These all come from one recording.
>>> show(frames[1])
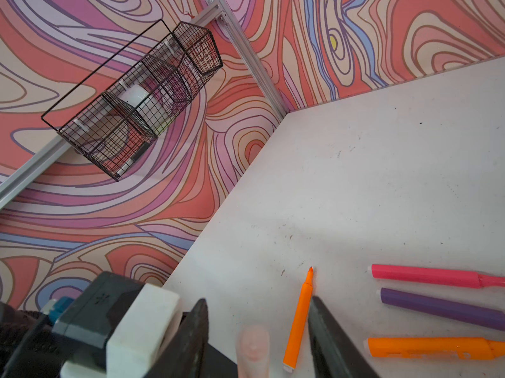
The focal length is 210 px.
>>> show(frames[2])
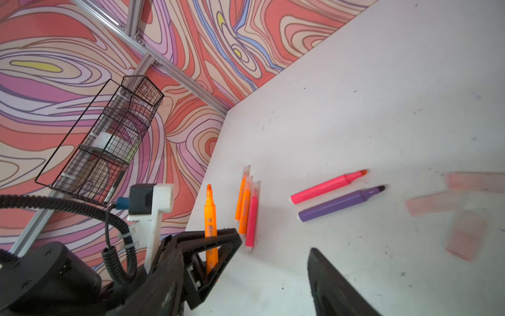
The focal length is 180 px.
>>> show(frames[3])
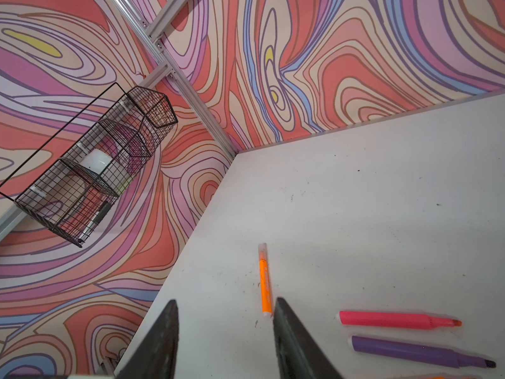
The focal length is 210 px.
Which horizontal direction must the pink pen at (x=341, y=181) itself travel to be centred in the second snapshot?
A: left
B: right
A: left
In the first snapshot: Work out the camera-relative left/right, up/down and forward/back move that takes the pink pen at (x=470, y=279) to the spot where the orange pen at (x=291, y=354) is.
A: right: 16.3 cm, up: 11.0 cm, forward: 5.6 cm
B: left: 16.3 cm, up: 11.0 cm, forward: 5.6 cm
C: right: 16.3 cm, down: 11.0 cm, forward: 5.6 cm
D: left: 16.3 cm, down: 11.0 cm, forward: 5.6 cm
D: left: 16.3 cm, down: 11.0 cm, forward: 5.6 cm
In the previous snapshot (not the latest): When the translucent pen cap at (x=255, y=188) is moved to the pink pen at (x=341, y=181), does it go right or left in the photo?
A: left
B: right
B: right
